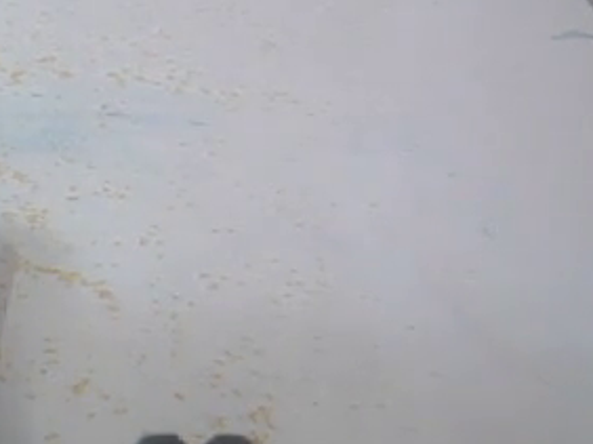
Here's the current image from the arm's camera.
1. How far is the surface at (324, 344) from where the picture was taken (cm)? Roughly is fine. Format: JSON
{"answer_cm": 37}
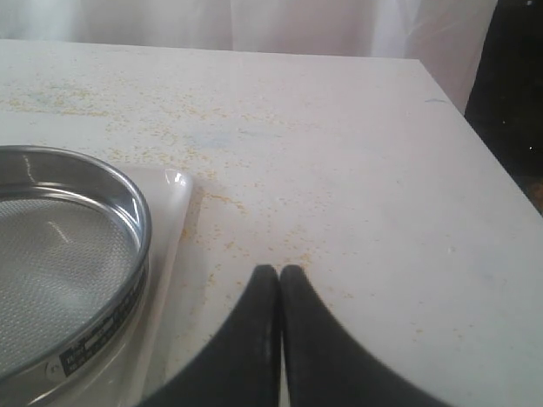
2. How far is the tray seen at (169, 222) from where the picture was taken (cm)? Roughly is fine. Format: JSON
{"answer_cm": 36}
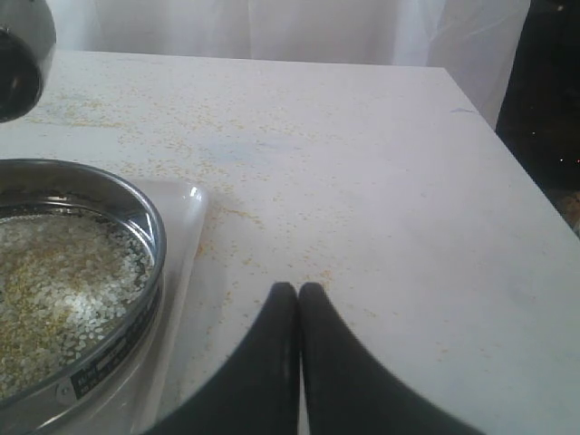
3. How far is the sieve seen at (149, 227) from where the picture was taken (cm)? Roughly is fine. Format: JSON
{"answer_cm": 31}
